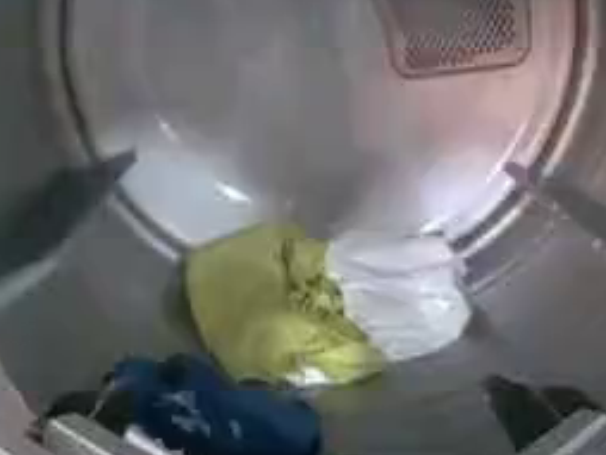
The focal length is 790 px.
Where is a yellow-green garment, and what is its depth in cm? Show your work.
Pixel: (280, 332)
Edges: (210, 349), (336, 286)
Size in pixels = sqrt((336 - 210)^2 + (349 - 286)^2) = 141 px
True size ≈ 1.5 cm
Depth = focal length * true size / size in pixels = 790 * 1.5 / 141 = 8.4 cm
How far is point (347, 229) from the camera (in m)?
0.090
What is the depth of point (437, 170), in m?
0.090
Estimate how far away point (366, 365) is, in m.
0.076
